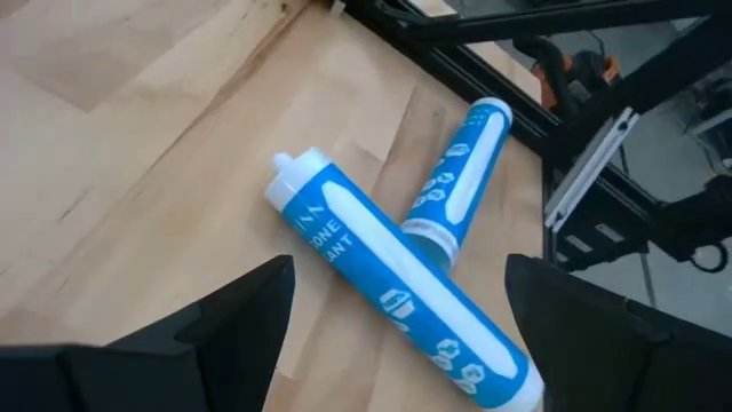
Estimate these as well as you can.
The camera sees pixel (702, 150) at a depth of 140.0 inches.
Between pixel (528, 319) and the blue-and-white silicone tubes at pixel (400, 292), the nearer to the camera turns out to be pixel (528, 319).
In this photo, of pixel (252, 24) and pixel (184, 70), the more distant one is pixel (252, 24).
